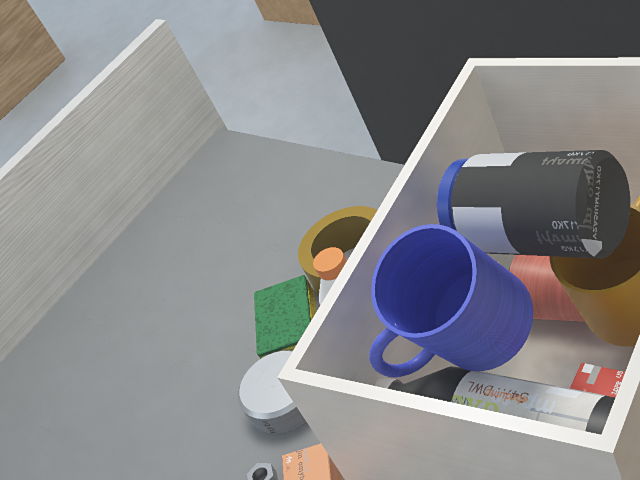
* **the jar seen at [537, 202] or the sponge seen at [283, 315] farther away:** The sponge.
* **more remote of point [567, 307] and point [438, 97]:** Point [438, 97].
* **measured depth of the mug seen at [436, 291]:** 0.82 metres.
